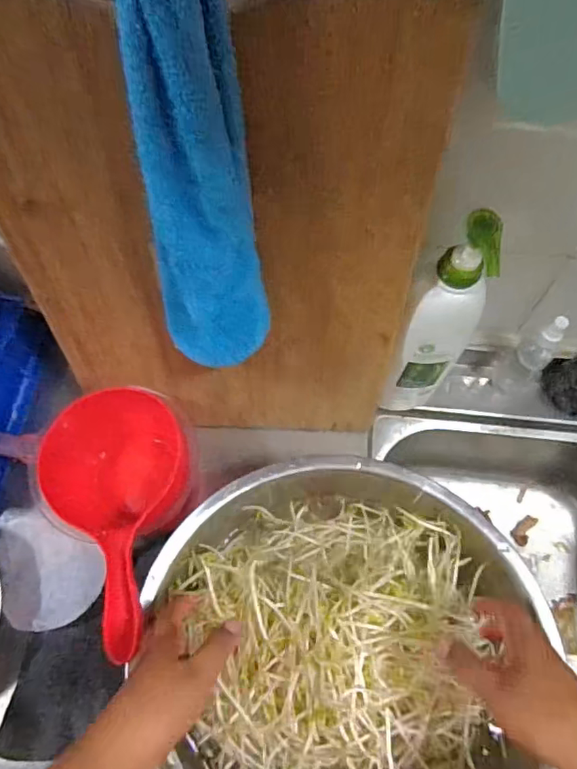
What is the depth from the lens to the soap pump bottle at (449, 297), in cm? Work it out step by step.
Edges: (485, 208), (407, 409)
True size across the line of sight: about 21.8 cm
Size in the image = sqrt((485 - 407)^2 + (409 - 208)^2) = 216 px
Focal length: about 530 px
Distance = focal length * true size / size in the image = 530 * 21.8 / 216 = 53.5 cm
